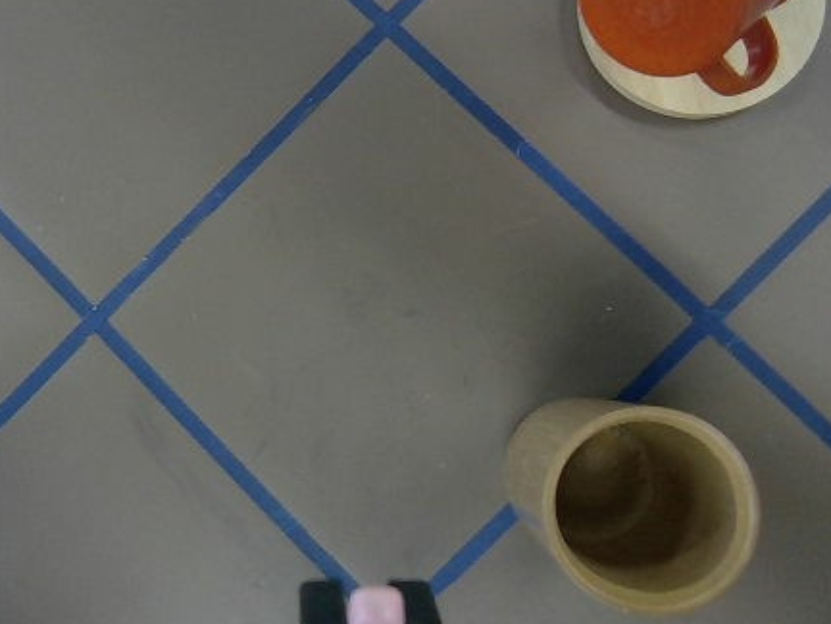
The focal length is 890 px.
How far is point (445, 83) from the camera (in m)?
0.498
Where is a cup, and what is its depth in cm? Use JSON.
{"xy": [637, 495], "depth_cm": 45.8}
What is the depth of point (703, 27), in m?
0.334
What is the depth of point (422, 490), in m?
0.484
